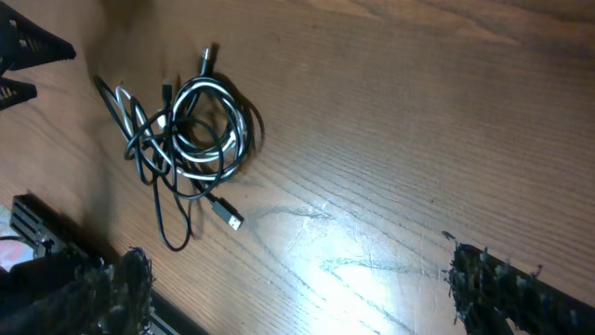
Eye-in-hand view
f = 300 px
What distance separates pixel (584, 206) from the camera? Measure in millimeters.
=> ~203 mm.
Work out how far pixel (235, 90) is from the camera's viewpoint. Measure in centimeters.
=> ~32.3 cm.
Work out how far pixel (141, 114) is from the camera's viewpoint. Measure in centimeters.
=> ~36.4 cm.
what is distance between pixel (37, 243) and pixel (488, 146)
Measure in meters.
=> ~0.617 m.
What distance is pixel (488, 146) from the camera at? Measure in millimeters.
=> ~226 mm.
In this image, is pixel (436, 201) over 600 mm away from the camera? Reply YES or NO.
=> NO.
